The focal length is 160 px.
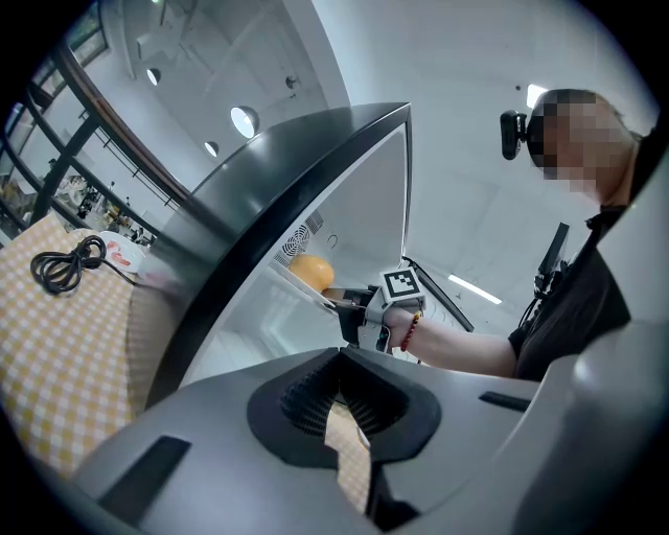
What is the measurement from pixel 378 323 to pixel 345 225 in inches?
11.49

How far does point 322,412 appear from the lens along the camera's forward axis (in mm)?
83

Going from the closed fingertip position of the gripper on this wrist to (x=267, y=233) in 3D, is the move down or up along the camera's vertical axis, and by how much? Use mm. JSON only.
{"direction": "up", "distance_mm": 76}

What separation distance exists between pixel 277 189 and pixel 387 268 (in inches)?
16.33

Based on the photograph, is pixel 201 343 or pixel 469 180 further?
pixel 469 180

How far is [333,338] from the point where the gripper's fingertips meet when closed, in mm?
337

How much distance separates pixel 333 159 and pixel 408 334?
0.257m

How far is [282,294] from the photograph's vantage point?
1.422 ft

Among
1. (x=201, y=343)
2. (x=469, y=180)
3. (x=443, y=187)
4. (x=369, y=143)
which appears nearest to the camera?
(x=201, y=343)

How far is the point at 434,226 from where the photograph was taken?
2957 millimetres

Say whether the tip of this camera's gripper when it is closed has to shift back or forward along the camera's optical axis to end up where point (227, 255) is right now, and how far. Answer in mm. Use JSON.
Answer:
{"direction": "back", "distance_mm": 28}

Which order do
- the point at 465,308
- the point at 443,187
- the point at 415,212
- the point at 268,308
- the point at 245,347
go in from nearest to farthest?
1. the point at 245,347
2. the point at 268,308
3. the point at 443,187
4. the point at 415,212
5. the point at 465,308

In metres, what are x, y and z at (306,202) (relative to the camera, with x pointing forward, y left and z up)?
(0.108, 0.021, 0.048)

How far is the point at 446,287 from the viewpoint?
3.923 m

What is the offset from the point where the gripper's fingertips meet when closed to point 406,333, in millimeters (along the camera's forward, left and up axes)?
(125, -107, -53)

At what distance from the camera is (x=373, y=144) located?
0.129 meters

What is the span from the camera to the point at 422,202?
8.890ft

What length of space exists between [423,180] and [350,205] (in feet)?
9.491

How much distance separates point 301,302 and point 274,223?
42.4 centimetres

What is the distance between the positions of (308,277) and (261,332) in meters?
0.274

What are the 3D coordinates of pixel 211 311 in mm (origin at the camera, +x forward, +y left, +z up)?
(85, 80, -28)

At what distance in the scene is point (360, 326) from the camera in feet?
0.851

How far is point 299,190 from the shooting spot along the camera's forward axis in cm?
10.0

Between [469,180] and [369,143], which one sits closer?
[369,143]

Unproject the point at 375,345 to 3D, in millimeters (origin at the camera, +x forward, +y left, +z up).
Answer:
(227, -62, -119)

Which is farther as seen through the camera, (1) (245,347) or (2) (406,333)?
(1) (245,347)

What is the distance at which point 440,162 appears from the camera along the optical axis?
1936 mm
